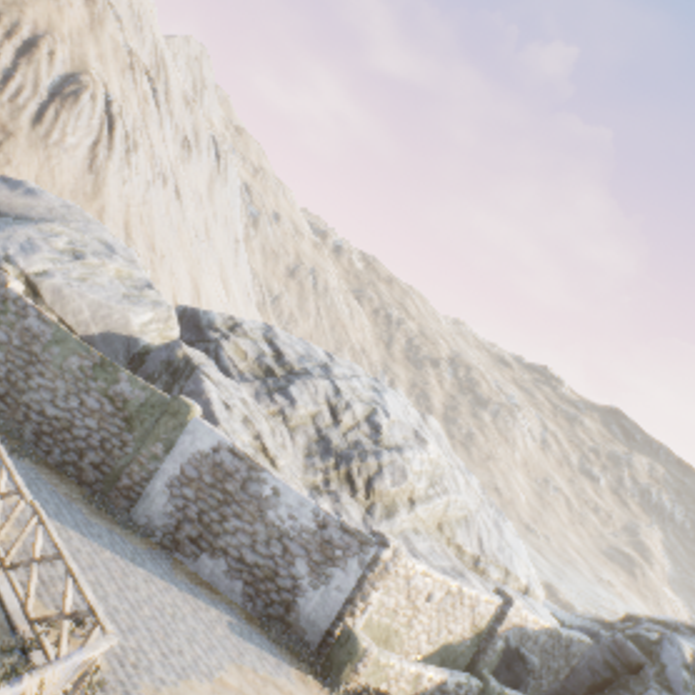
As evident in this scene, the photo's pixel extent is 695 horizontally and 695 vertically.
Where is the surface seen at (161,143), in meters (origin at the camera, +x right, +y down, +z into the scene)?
(-15.41, -16.94, 64.38)

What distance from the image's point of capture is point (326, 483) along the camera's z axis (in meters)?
25.7

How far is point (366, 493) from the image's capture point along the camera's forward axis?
1047 inches

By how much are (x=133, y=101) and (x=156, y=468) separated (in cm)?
4685

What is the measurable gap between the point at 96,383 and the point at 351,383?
13701 mm

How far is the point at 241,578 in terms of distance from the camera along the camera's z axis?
19.3m

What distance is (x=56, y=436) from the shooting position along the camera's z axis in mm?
20460

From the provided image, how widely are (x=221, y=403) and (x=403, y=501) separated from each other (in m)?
8.13

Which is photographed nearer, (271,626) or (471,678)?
(271,626)

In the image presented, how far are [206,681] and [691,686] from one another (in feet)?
49.9

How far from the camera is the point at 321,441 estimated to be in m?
27.2

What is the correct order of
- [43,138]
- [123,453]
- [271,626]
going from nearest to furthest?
[271,626], [123,453], [43,138]

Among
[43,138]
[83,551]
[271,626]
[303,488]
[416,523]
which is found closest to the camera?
[83,551]

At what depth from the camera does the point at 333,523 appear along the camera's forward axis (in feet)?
62.9

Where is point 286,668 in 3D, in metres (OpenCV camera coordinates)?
(-1.32, 6.68, 17.37)

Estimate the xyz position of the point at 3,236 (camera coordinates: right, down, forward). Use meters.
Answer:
(-10.53, -3.47, 24.00)

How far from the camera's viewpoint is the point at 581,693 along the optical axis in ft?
81.3

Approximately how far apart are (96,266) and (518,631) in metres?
17.1

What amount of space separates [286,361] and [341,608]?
43.5 feet

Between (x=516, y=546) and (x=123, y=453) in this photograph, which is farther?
(x=516, y=546)

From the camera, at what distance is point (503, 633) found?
23.2 meters

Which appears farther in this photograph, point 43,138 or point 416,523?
point 43,138

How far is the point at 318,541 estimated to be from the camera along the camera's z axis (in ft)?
62.9
